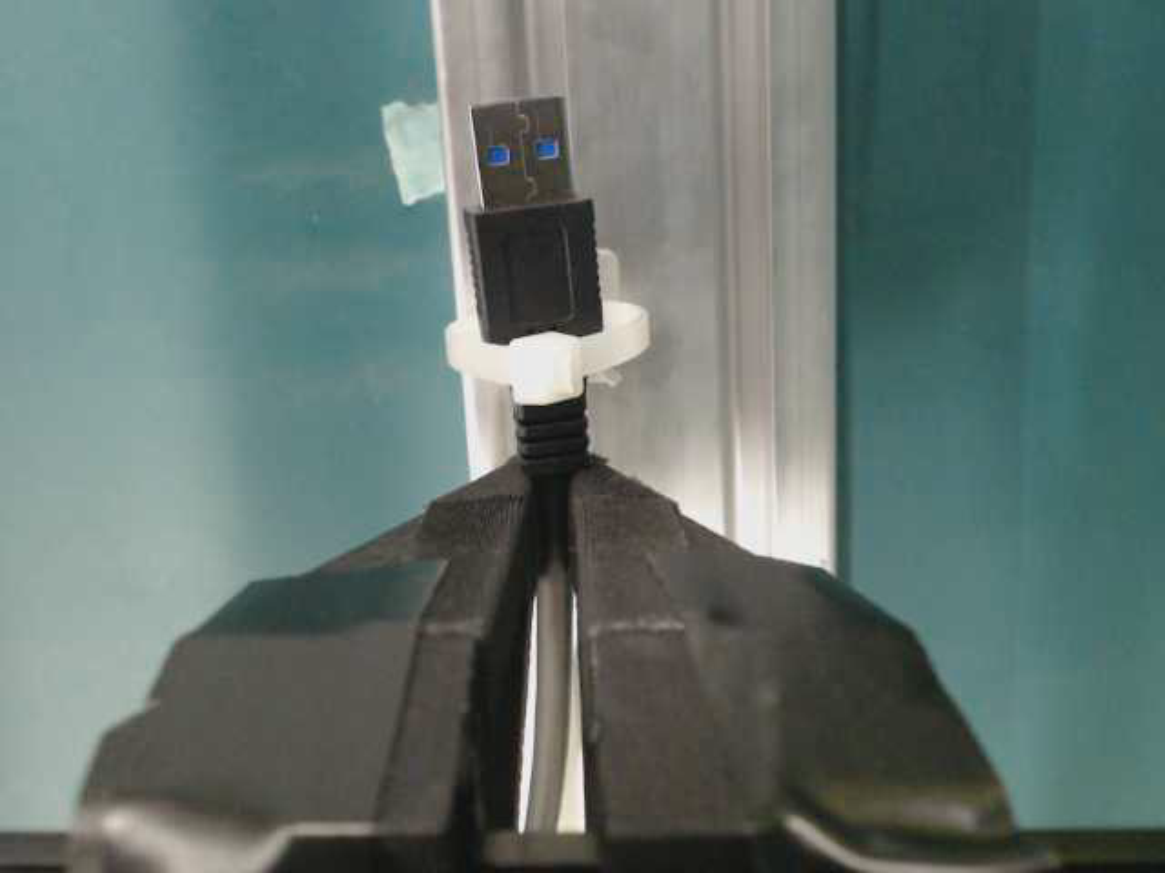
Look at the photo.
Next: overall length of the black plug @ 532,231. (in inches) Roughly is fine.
1 in
